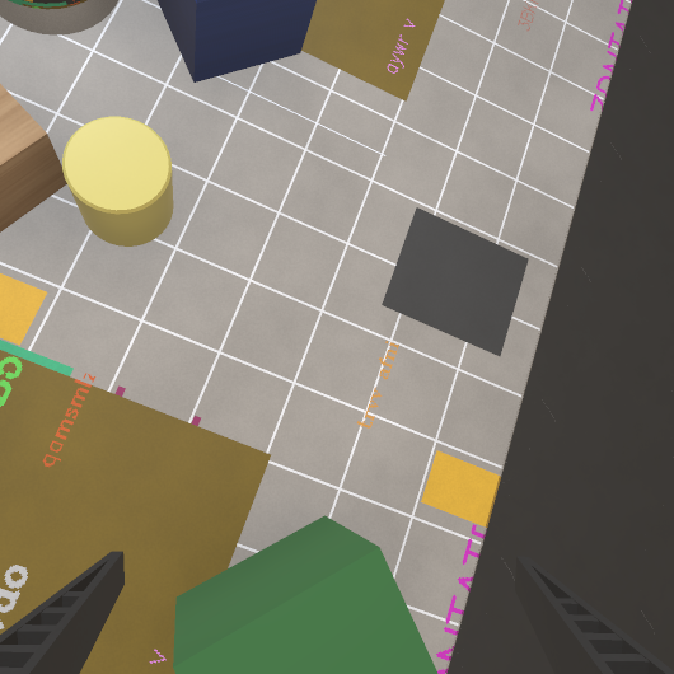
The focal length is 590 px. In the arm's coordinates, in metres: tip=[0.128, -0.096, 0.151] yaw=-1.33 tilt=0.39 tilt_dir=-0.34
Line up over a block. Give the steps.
Block: at (300, 612)
Spot straight below the gripper: (267, 518)
Error right in the image ≈ 0.001 m
Error up in the image ≈ -0.015 m
Image right, in the arm's axes = (cos(yaw), sin(yaw)) = (cos(-1.33), sin(-1.33)) = (0.238, -0.971)
Image up, in the arm's axes = (-sin(yaw), cos(yaw)) = (0.971, 0.238)
Move = error right * image right + error up * image up = 0.001 * (0.238, -0.971) + (-0.015) * (0.971, 0.238) = (-0.014, -0.005) m
New position = tip + move = (0.128, -0.096) + (-0.014, -0.005) = (0.114, -0.101) m
Distance to move = sqrt((-0.014)^2 + (-0.005)^2) = 0.015 m
Lined up already (within 0.02 m)? 0.015 < 0.02, so yes
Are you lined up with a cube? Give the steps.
Cube: at (0, 155)
Spot straight below the gripper: (267, 518)
Error right in the image ≈ -0.091 m
Error up in the image ≈ 0.114 m
Image right, in the arm's axes = (cos(yaw), sin(yaw)) = (cos(-1.33), sin(-1.33)) = (0.238, -0.971)
Image up, in the arm's axes = (-sin(yaw), cos(yaw)) = (0.971, 0.238)
Move = error right * image right + error up * image up = -0.091 * (0.238, -0.971) + 0.114 * (0.971, 0.238) = (0.089, 0.115) m
New position = tip + move = (0.128, -0.096) + (0.089, 0.115) = (0.217, 0.019) m
Distance to move = sqrt(0.089^2 + 0.115^2) = 0.145 m
Lined up (within 0.02 m)? 0.145 >= 0.02, so no
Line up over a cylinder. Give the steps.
Cylinder: at (120, 179)
Spot straight below the gripper: (267, 518)
Error right in the image ≈ -0.056 m
Error up in the image ≈ 0.111 m
Image right, in the arm's axes = (cos(yaw), sin(yaw)) = (cos(-1.33), sin(-1.33)) = (0.238, -0.971)
Image up, in the arm's axes = (-sin(yaw), cos(yaw)) = (0.971, 0.238)
Move = error right * image right + error up * image up = -0.056 * (0.238, -0.971) + 0.111 * (0.971, 0.238) = (0.094, 0.081) m
New position = tip + move = (0.128, -0.096) + (0.094, 0.081) = (0.222, -0.015) m
Distance to move = sqrt(0.094^2 + 0.081^2) = 0.124 m
Lined up already (within 0.02 m)? 0.124 >= 0.02, so no
